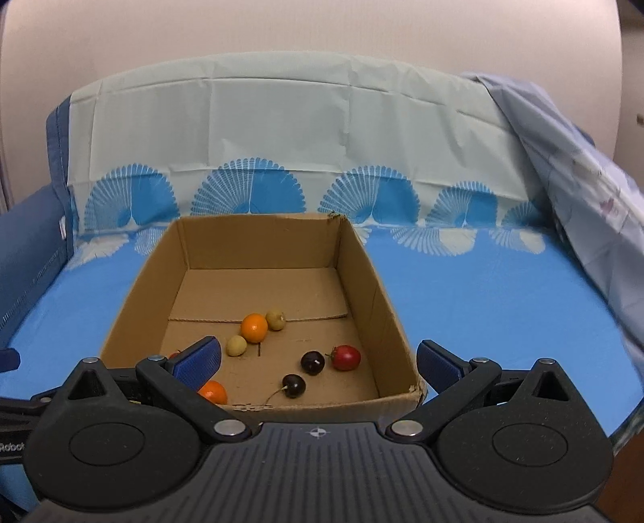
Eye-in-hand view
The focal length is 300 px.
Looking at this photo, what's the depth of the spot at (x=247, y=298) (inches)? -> It's roughly 18.0in from the lens.
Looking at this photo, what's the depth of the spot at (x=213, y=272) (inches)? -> It's roughly 19.8in from the lens.
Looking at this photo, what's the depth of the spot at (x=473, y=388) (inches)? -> It's roughly 2.8in from the lens.
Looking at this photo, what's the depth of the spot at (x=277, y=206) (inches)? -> It's roughly 27.4in from the lens.
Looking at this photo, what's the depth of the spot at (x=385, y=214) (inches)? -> It's roughly 29.5in from the lens.
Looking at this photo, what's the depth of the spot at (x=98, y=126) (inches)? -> It's roughly 20.6in from the lens.
